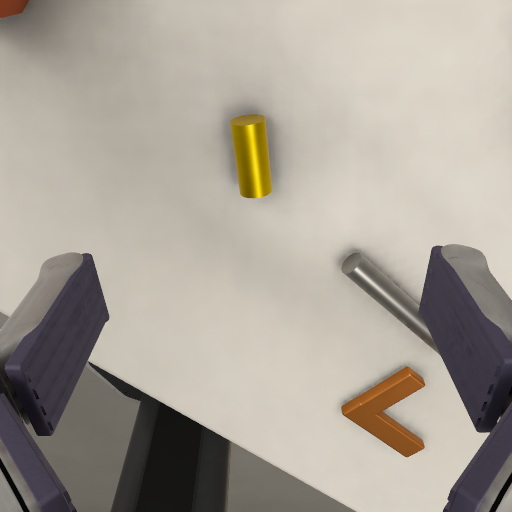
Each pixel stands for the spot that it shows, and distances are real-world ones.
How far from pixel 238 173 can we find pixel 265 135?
2.2 cm

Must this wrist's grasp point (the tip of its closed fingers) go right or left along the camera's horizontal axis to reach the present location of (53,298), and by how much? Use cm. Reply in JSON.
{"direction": "left", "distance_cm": 5.2}

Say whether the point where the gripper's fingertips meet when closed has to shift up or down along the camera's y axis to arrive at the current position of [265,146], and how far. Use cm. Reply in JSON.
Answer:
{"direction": "up", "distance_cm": 5.7}

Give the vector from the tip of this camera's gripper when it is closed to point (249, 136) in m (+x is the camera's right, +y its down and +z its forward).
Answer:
(-0.004, -0.060, 0.062)

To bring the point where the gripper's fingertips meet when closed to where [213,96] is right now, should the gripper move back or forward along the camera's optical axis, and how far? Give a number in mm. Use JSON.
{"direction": "forward", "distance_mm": 68}

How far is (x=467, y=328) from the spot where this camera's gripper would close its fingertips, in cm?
5.8

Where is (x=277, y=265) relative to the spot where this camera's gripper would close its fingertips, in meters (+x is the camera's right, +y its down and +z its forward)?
(0.011, -0.002, 0.119)

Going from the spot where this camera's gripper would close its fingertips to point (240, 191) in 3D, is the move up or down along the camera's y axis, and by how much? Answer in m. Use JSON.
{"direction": "up", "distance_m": 0.039}

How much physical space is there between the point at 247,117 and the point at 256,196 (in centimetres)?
3.6

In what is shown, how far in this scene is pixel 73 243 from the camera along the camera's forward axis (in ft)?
0.81

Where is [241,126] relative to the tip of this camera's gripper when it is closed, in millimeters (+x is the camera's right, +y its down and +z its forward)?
(-8, -64, 60)

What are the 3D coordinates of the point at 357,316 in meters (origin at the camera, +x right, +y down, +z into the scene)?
(0.062, 0.037, 0.276)

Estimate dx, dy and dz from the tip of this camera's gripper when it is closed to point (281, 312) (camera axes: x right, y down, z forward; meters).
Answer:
(0.014, 0.027, 0.138)

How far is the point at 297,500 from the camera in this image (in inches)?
77.57

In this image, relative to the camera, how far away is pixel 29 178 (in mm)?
227

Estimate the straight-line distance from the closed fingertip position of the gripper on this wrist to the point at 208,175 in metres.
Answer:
0.10

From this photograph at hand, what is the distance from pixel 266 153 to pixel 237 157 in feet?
0.04

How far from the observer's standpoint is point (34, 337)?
4.00 inches

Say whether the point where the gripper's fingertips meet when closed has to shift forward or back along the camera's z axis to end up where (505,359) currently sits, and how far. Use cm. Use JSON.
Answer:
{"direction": "back", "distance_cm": 4.5}

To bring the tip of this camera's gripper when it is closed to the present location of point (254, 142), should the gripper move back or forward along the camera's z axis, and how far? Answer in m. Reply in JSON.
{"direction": "forward", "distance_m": 0.064}
